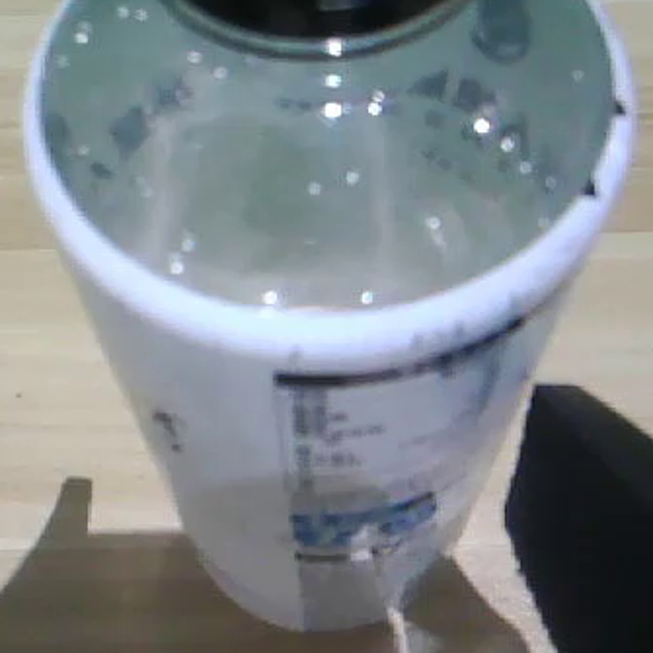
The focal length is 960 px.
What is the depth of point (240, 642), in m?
0.213
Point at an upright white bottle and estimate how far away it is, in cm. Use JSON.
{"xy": [326, 254], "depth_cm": 8.5}
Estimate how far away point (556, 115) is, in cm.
9.0
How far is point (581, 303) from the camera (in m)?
0.252
